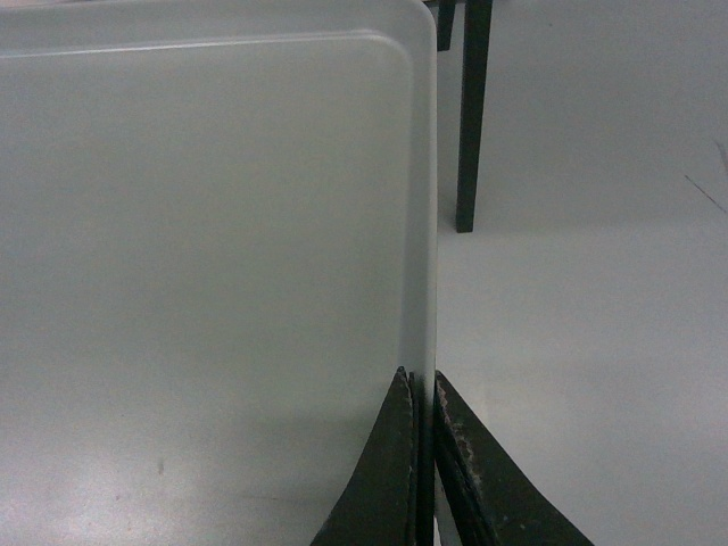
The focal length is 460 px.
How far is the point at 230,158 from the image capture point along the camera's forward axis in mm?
149

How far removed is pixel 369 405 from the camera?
0.348 feet

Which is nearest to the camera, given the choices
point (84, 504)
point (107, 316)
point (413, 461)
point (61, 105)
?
point (413, 461)

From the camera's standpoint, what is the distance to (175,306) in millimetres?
123

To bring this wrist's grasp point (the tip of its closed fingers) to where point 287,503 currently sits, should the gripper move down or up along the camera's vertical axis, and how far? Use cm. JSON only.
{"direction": "down", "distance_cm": 2.4}

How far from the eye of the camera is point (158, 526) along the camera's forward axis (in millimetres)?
95

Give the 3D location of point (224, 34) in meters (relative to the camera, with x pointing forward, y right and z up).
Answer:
(0.177, -0.058, 0.097)

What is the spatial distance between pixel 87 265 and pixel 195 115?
0.066 m

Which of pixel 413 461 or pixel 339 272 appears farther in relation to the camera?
pixel 339 272

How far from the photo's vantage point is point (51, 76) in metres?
0.180

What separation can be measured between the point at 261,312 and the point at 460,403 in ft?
0.194

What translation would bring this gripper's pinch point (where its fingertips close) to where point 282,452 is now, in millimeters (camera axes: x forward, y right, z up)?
(1, -29, -16)

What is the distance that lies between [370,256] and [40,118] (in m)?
0.141

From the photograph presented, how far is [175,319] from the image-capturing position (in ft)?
0.397

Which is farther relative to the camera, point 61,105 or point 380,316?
point 61,105

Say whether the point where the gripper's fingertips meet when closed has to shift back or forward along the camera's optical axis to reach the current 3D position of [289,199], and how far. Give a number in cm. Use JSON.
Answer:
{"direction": "forward", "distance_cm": 3.7}

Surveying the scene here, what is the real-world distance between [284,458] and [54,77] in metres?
0.179

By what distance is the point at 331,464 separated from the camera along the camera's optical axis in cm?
10.0

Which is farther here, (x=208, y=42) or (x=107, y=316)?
(x=208, y=42)

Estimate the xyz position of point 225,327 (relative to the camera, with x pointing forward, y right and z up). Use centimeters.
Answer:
(11.9, -3.8, -1.2)

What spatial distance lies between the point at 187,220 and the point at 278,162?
34mm

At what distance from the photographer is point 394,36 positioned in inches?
6.60

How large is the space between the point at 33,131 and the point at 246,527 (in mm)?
161

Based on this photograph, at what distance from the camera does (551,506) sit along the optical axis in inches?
2.51

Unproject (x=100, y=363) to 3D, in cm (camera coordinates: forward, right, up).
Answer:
(11.6, -7.0, -2.1)

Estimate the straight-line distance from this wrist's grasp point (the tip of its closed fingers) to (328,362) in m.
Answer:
0.023

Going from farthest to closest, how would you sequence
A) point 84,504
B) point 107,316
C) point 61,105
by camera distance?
point 61,105 → point 107,316 → point 84,504
